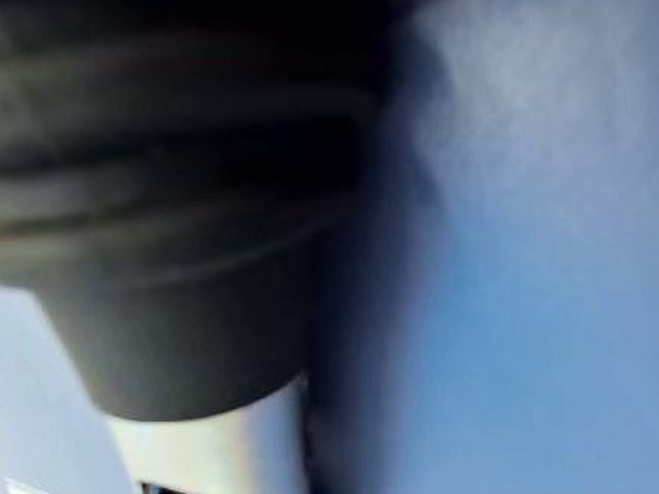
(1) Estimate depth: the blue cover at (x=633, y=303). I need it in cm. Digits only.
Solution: 6.7
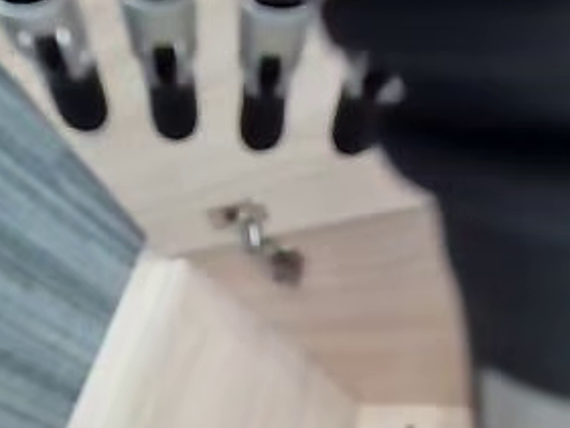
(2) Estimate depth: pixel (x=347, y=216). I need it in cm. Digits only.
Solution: 46.0
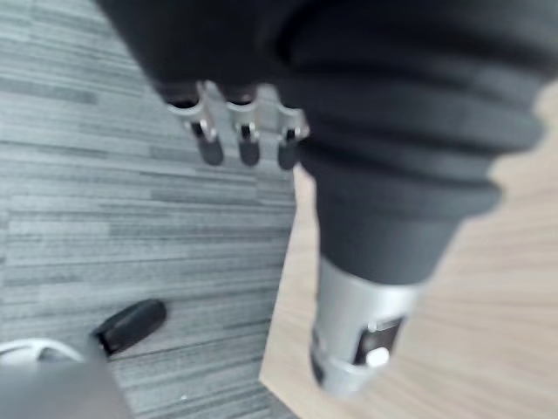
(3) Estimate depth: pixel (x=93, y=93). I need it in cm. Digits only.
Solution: 57.0
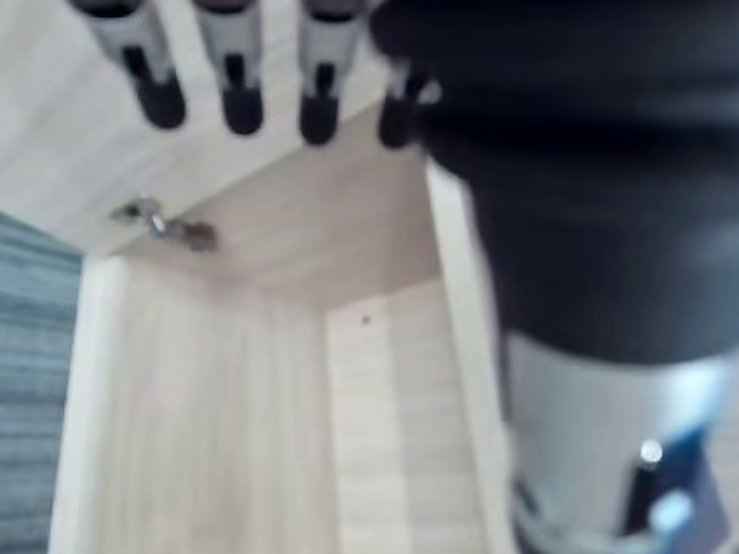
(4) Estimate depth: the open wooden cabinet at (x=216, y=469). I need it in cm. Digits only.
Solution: 58.4
